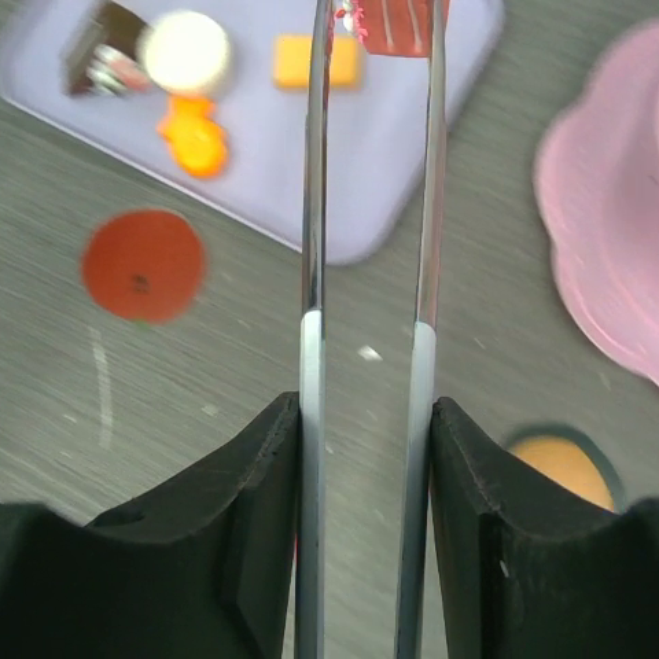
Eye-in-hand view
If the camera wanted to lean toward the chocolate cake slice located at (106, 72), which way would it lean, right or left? left
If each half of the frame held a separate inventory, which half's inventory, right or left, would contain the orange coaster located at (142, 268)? left
